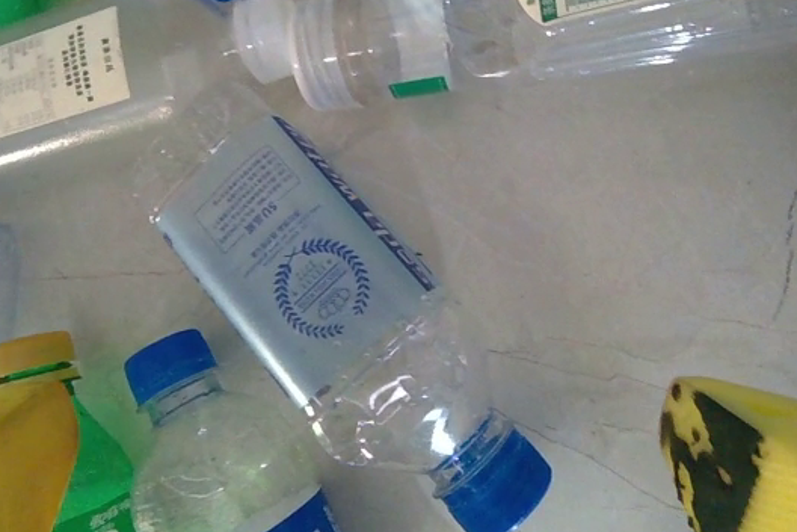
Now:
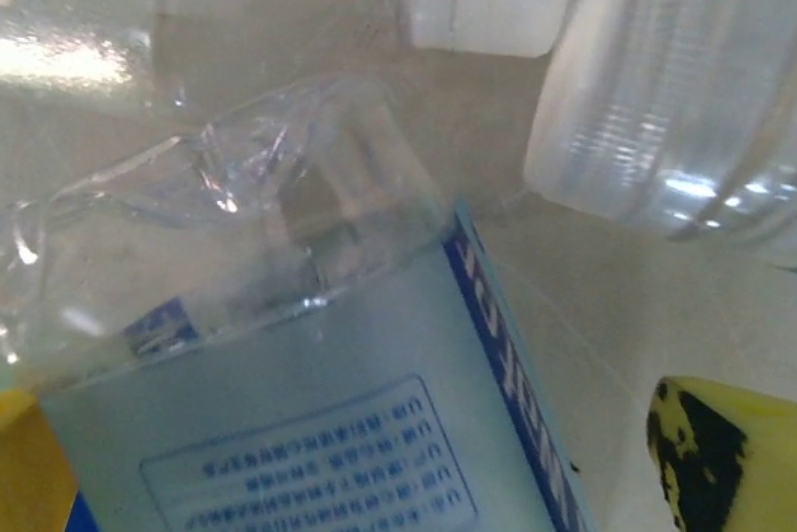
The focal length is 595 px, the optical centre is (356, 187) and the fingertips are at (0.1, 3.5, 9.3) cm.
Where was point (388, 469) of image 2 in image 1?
[266, 174]
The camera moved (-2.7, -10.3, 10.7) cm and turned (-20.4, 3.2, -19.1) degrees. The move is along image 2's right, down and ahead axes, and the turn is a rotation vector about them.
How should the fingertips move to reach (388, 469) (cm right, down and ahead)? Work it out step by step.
Same point in image 1: (266, 174)
Lens distortion: small
Corrected for the turn = (266, 174) rotated by (20.4, -3.2, 19.1) degrees = (271, -85)
Parallax in y = -85 - 469 = -554 px
Pixels from centre = -85 - 187 = -272 px
Depth = (focal length × move down - pixels from centre × move ahead) / parallax = (595 × (-10.3) - (-272) × 10.7) / (-554) = (-6128.5 - (-2910.4)) / (-554) = -3218.1 / (-554) = 5.8 cm
Right of the camera = (x - centre x) × depth / focal length = (388 - 356) × 5.8 / 595 = 0.3 cm
Down from the camera = (y - centre y) × depth / focal length = (469 - 187) × 5.8 / 595 = 2.7 cm
From the fingertips = (right, down, depth) - fingertips = (0.3, 2.7, 5.8) - (0.1, 3.5, 9.3) = (0.2, -0.8, -3.5) cm
Between the fingers? no
